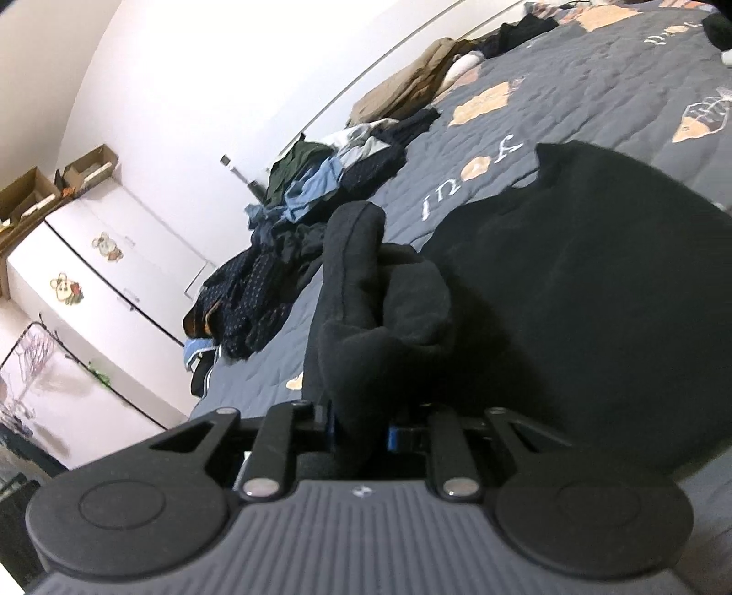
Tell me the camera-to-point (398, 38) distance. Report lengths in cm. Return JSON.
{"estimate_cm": 133}
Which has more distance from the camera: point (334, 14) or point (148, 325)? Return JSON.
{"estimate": "point (148, 325)"}
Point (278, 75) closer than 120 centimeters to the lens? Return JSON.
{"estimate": false}
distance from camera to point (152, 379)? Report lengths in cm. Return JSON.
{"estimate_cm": 178}
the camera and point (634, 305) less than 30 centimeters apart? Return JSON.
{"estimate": true}
